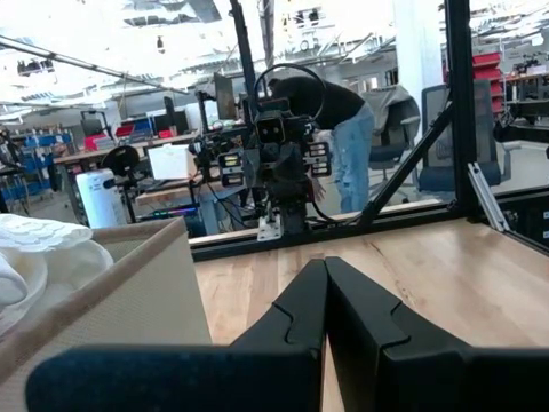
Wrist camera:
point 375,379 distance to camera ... 6.4 cm.
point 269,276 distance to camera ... 66.0 cm.
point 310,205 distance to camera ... 83.8 cm.
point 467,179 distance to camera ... 75.1 cm.
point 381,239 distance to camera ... 74.8 cm.
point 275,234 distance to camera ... 81.2 cm.
